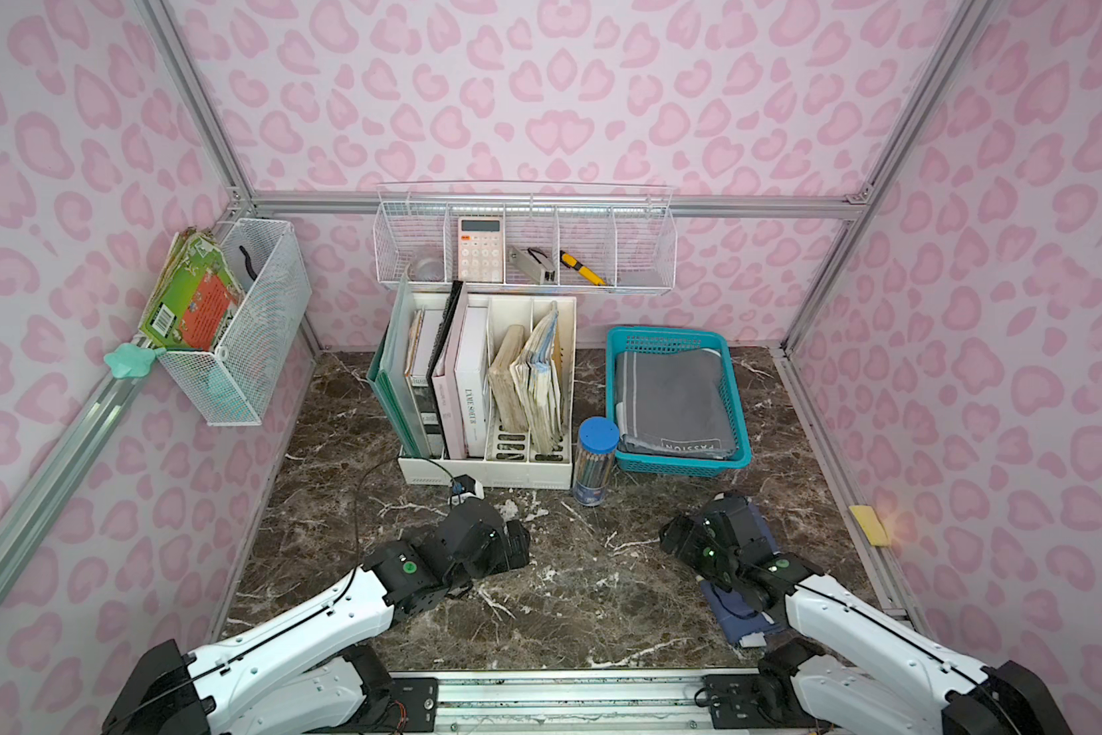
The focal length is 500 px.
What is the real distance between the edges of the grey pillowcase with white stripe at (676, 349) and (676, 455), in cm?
27.0
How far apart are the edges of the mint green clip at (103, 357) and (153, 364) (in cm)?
5.3
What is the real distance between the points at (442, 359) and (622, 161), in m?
0.51
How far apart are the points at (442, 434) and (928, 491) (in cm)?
85.7
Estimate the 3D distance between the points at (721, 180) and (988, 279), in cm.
45.0
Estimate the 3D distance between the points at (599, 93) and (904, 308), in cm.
67.2
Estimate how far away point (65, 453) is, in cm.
57.9
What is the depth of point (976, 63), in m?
0.76
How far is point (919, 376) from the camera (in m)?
0.88
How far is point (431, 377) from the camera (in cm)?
76.7
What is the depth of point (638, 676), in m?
0.78
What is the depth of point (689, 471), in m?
0.97
